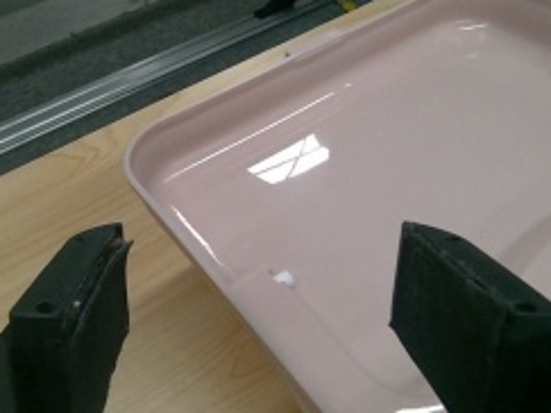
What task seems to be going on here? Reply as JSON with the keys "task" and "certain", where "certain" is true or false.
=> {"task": "possibly reaching toward a small white item in a pink tray", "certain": false}
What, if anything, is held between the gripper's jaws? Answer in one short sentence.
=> The gripper doesn't appear to be holding anything.
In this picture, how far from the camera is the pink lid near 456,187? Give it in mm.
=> 204
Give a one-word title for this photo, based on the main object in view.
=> Tray
